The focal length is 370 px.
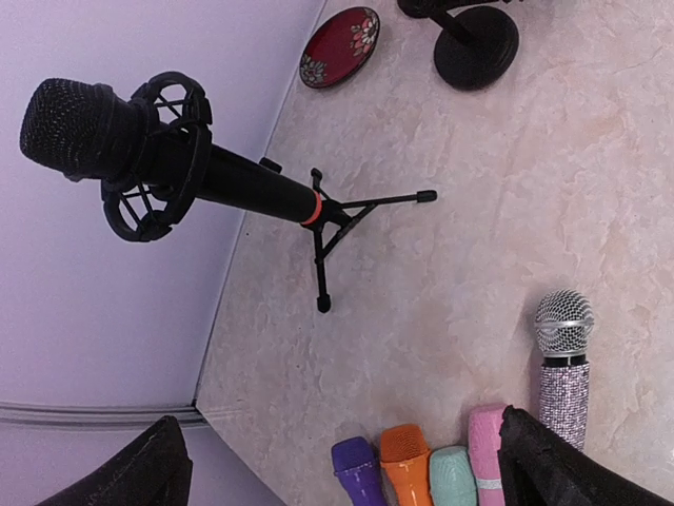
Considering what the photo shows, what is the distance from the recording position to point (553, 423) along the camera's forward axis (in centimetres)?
23.3

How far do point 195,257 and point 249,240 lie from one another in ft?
0.32

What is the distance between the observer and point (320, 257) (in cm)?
41.7

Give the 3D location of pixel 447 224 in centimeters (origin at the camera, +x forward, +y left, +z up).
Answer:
(37.0, -11.1, 3.0)

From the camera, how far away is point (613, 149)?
0.872 ft

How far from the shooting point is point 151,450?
0.248 feet

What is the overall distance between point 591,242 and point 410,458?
250 mm

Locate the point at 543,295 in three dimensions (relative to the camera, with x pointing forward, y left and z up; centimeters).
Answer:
(29.2, -18.1, -3.7)

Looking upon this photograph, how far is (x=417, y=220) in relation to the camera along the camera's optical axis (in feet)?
1.29

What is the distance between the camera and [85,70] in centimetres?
38.8

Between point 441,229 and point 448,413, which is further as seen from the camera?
point 441,229

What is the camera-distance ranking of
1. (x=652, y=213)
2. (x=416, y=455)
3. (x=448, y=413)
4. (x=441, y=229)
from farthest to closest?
(x=441, y=229)
(x=448, y=413)
(x=416, y=455)
(x=652, y=213)

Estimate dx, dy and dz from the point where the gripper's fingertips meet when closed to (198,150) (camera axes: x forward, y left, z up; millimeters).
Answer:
(69, 67, 100)

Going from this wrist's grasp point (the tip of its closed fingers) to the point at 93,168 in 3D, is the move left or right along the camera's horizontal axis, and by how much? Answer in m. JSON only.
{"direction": "left", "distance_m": 0.116}

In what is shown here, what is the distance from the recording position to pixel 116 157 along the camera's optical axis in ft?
0.49

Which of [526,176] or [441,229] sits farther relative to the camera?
[441,229]

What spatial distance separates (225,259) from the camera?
24.96 inches

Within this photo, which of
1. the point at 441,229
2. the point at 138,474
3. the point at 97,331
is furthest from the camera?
the point at 97,331

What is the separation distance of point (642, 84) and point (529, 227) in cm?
19.2

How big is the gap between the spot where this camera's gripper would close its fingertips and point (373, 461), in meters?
0.29

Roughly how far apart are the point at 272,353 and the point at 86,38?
523mm

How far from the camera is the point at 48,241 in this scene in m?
0.41

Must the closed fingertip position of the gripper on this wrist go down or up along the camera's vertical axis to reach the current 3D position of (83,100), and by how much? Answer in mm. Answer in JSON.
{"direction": "up", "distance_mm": 119}

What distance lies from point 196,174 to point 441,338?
277 millimetres

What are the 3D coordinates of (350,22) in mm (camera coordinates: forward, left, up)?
(521, -19, 371)

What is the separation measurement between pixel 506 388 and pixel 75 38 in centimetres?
66.2

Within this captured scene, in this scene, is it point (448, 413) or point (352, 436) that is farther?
point (352, 436)
